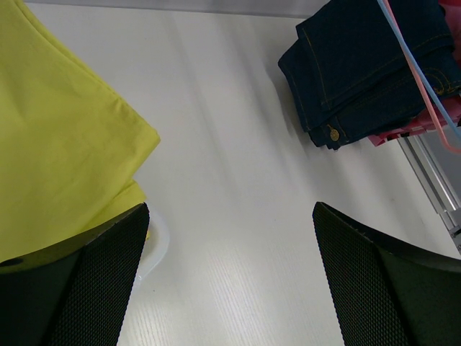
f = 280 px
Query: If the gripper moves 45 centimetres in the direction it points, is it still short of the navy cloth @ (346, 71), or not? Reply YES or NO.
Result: NO
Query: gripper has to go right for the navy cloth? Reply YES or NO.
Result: YES
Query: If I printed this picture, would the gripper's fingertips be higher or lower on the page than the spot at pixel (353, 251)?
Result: higher
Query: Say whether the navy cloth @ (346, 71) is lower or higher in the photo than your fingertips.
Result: higher
